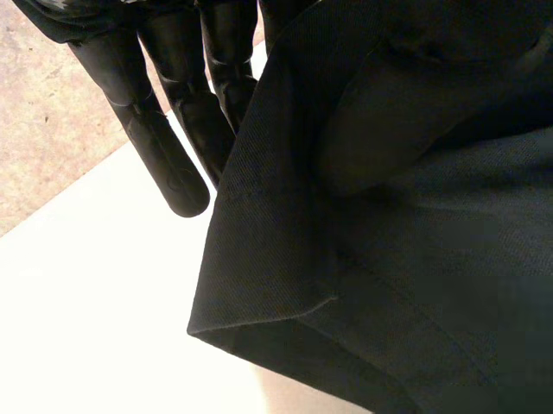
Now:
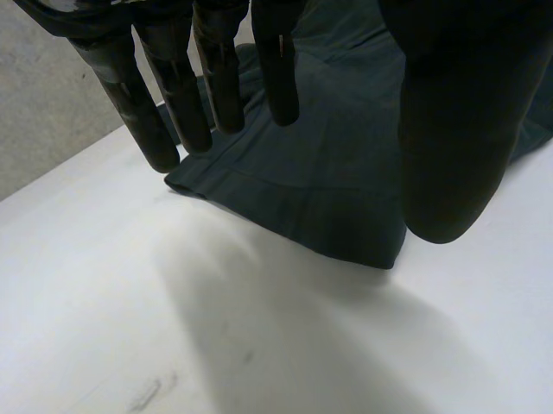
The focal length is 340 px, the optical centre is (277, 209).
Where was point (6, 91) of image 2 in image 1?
out of view
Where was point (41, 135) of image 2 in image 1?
[5, 188]
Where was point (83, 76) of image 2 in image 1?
[45, 119]
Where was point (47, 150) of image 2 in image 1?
[15, 202]
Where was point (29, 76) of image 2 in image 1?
out of view
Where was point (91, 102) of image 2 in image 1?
[58, 145]
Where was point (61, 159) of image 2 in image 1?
[32, 209]
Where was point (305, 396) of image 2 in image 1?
out of view
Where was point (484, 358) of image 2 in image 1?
out of view
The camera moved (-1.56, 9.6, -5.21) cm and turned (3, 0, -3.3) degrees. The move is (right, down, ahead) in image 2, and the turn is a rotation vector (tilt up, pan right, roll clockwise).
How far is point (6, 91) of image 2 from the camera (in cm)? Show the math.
In image 1: out of view, so can't triangulate
Depth by eye ~ 53.1 cm
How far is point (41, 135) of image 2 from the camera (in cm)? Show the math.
In image 1: (5, 188)
Lens distortion: small
Corrected for the turn = (5, 188) rotated by (-3, 0, 3.3) degrees = (7, 190)
Shift in y = 190 - 135 = 55 px
Pixels from centre = 190 - 209 = -19 px
Depth = (focal length * move down - pixels from centre * move ahead) / shift = (340 * 9.6 - (-19) * (-5.21)) / 55 = (3264 - 98.99) / 55 = 3165.01 / 55 = 57.5 cm
